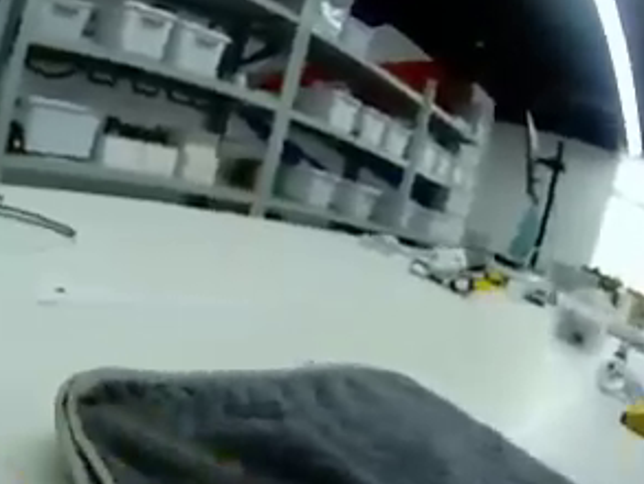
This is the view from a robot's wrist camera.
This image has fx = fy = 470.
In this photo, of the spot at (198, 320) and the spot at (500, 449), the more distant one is the spot at (198, 320).
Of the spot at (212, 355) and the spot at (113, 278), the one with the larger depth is the spot at (113, 278).
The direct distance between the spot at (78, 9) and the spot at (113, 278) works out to 85.9 inches.
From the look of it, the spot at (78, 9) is 77.1 inches from the camera.
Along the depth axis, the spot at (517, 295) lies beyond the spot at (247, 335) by 42.0 inches.
